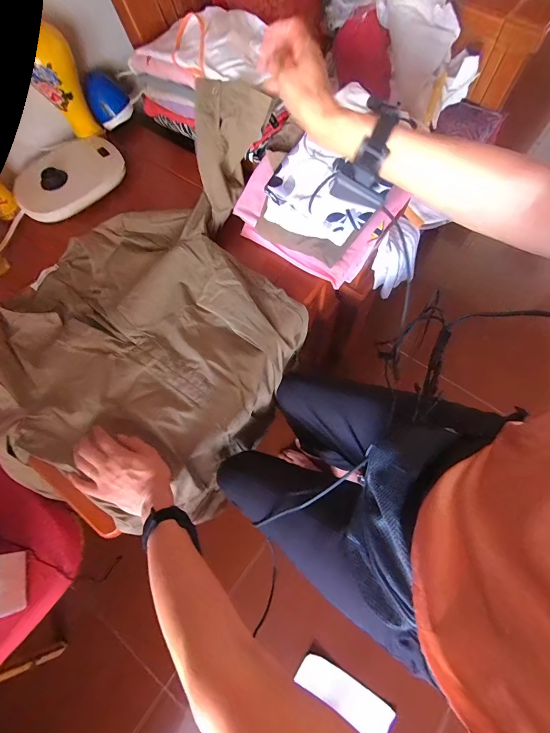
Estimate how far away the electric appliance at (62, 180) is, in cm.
69.0
